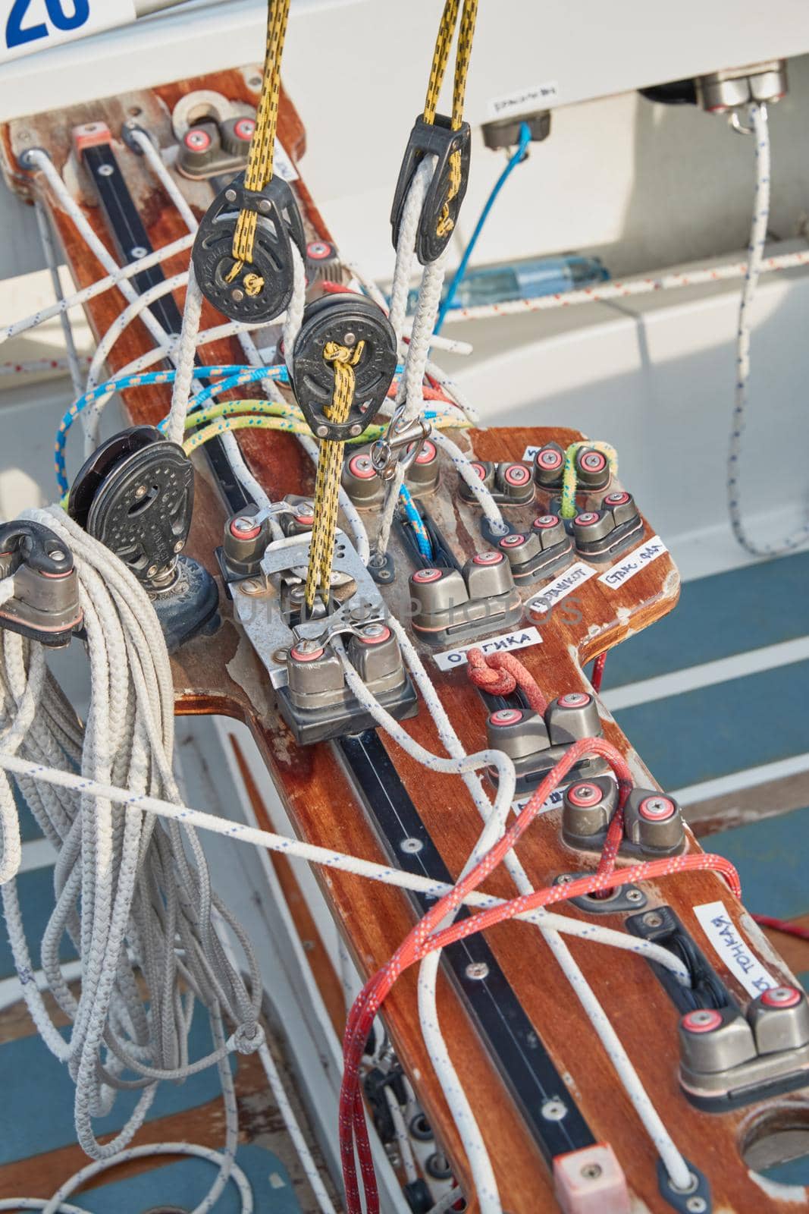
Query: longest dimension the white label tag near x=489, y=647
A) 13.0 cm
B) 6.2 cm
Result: B) 6.2 cm
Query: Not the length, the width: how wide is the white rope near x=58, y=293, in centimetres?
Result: 0.7 cm
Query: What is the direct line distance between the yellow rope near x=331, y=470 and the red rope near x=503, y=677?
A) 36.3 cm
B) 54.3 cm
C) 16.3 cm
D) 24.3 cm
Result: C) 16.3 cm
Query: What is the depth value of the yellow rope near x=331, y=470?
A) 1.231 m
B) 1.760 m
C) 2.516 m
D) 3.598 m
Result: A) 1.231 m
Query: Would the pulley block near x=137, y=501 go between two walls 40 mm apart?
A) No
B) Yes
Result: A) No
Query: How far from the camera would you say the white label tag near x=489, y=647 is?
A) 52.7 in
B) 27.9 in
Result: A) 52.7 in
